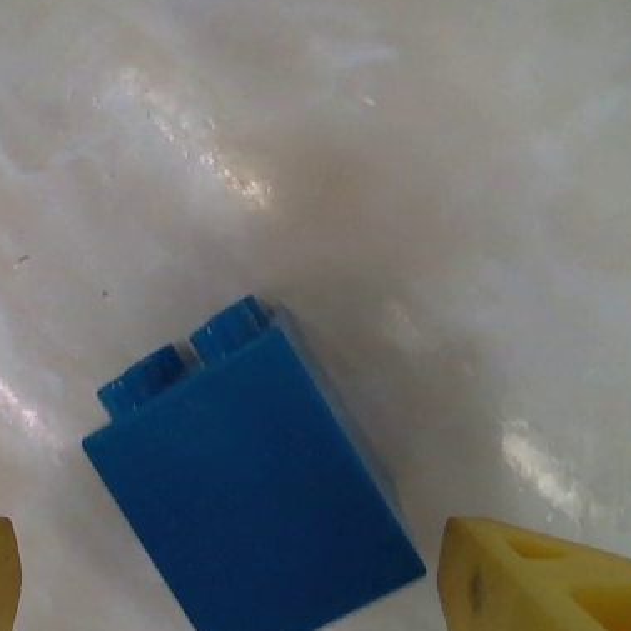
1. How wide is the blue brick @ (256, 504) from the gripper's point of view? [cm] Roughly is fine. Format: JSON
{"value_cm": 3}
2. How far from the camera would you say the blue brick @ (256, 504) is? [cm] Roughly is fine. Format: JSON
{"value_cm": 9}
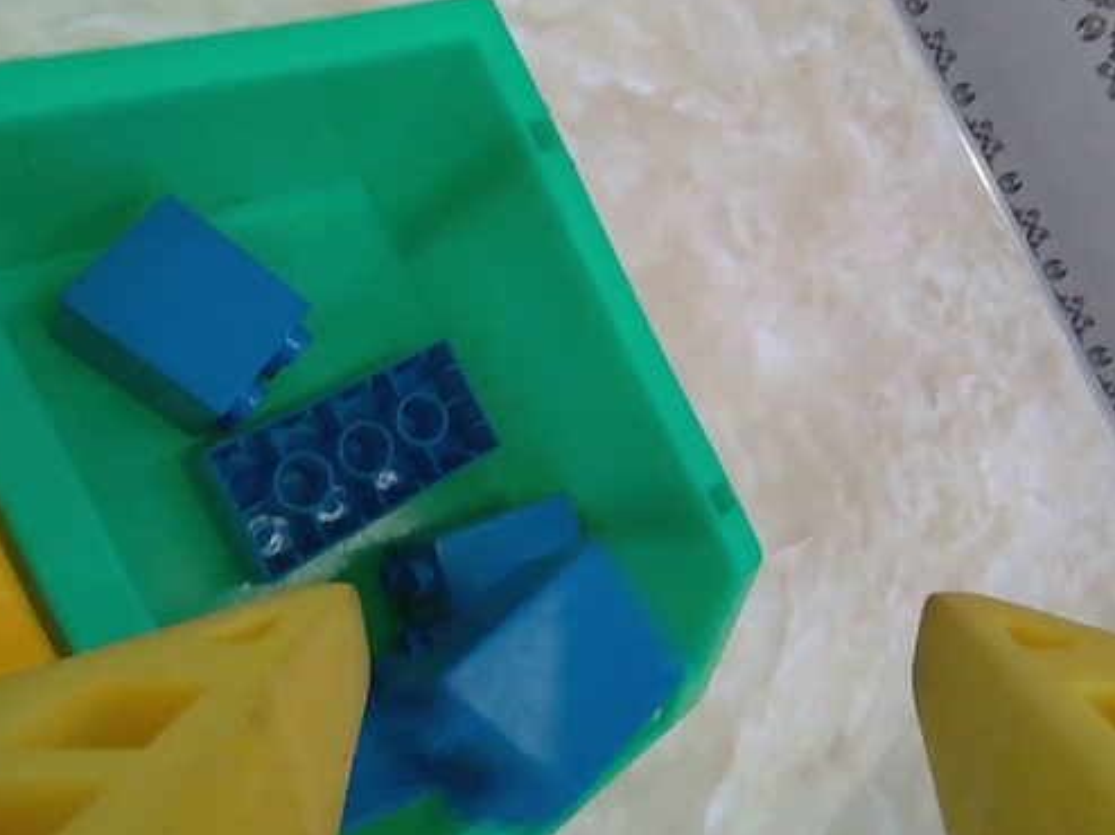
3. How far from the camera would you say the blue brick @ (312, 477) is? [cm] Roughly is fine. Format: JSON
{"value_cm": 20}
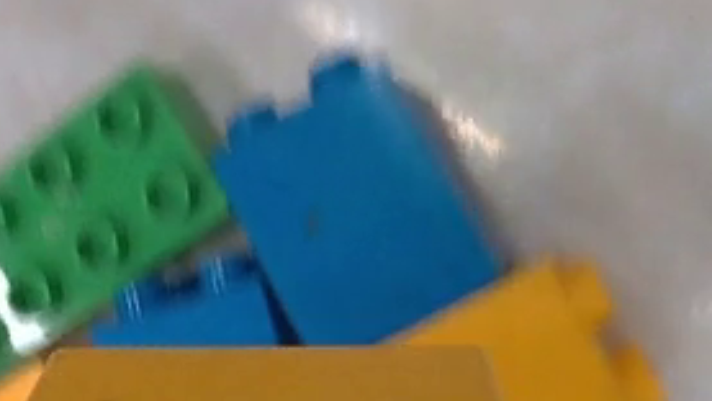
4. How far from the camera would you say the small blue plastic brick @ (361, 222) is? [cm] Roughly is fine. Format: JSON
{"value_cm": 15}
